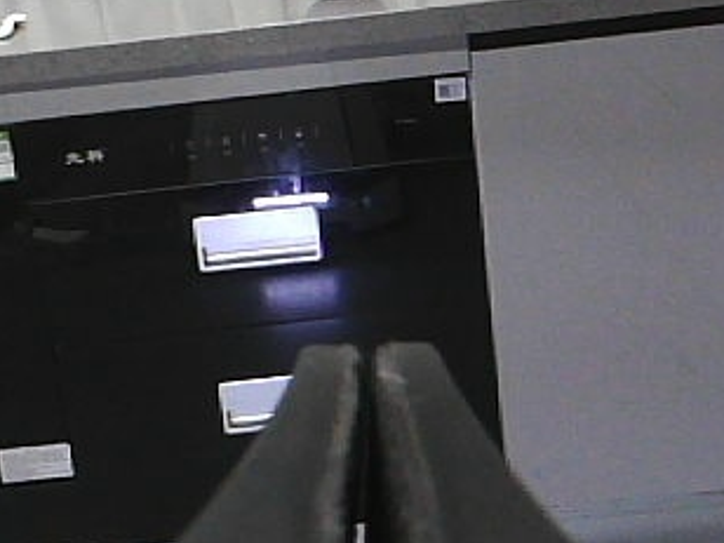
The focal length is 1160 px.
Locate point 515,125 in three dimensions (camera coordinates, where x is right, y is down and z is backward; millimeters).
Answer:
(189, -178, -1415)

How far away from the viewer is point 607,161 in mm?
1438

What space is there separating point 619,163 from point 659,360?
27.5cm

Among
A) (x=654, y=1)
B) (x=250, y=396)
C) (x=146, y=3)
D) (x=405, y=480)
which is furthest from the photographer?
(x=146, y=3)

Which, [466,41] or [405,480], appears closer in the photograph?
[405,480]

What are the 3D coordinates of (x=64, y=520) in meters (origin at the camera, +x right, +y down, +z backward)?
(-0.418, 0.347, -1.701)

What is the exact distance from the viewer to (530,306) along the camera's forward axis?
151.0 centimetres

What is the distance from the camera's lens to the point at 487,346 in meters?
1.534

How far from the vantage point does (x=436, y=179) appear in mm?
1455

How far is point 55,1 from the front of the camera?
6.318 feet

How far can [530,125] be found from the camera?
1416mm

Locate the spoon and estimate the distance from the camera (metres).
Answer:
[8,29], 1.626 metres

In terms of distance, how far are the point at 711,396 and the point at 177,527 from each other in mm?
758

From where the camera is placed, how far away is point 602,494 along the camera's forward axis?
5.273 feet

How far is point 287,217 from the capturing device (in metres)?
1.530

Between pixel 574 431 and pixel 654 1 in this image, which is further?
pixel 574 431

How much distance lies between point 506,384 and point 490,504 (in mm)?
1481

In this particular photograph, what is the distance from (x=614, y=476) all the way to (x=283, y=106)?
0.661 metres
